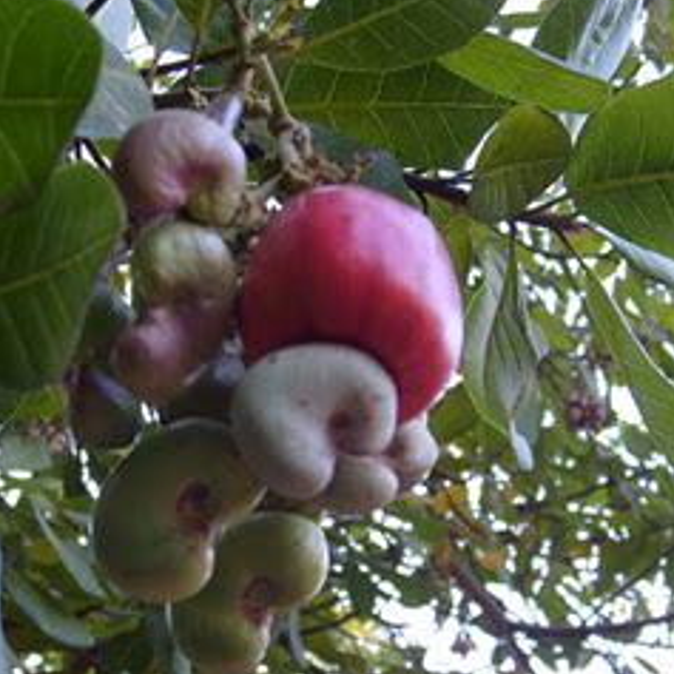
estimated 3D distance, the green unripe fruit at 172,510 to the red cashew fruit at 356,288	6.5 centimeters
width of the cluster of fruit at 254,382	7.4 centimeters
the green unripe fruit at 172,510 est. width	2.7 centimeters
length estimate for the green unripe fruit at 172,510	4.2 centimeters
true width of the red cashew fruit at 356,288	4.8 centimeters
